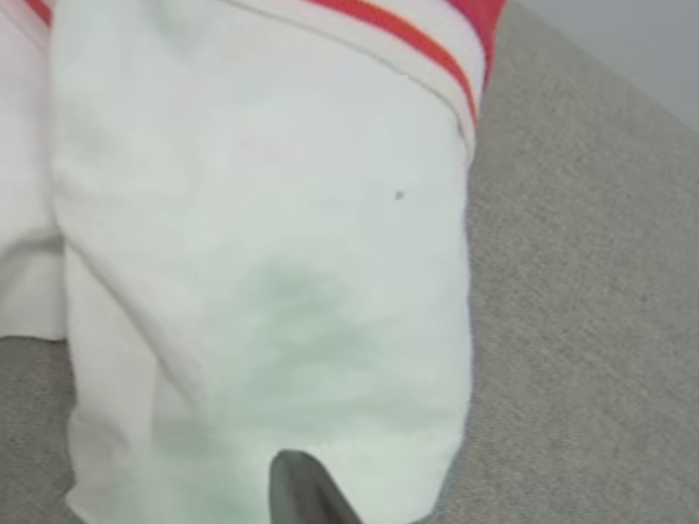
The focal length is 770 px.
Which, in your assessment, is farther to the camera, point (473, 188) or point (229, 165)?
point (473, 188)

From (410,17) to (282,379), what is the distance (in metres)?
0.07

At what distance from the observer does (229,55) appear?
12.8 cm

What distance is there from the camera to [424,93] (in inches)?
5.83

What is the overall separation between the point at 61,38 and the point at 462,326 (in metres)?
0.09

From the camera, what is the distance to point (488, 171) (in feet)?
0.86

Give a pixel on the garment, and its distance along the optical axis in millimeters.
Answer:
(202, 166), 124 millimeters

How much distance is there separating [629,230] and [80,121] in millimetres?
213

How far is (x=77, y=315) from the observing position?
0.398 feet

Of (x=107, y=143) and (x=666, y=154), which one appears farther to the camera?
(x=666, y=154)

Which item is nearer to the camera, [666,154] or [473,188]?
[473,188]

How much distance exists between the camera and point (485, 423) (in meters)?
0.21

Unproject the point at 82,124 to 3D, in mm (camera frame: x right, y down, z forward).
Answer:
(-40, -22, 115)

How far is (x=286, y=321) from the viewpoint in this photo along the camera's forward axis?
0.14 m

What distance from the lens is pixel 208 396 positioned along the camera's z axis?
129mm

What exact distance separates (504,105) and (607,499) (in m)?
0.13

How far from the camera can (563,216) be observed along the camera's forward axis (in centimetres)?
27.1

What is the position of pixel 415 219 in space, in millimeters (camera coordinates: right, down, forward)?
(10, -7, 146)
